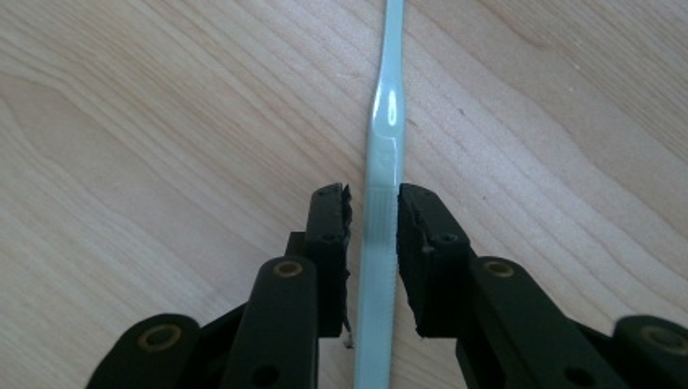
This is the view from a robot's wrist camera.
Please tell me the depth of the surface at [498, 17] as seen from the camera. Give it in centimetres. 11.9 cm.
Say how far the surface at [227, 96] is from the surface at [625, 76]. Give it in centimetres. 13.7 cm.
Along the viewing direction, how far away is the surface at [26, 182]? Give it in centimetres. 13.0 cm.
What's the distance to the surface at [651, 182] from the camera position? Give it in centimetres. 12.2 cm.
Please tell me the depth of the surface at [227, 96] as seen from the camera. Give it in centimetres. 12.5 cm.
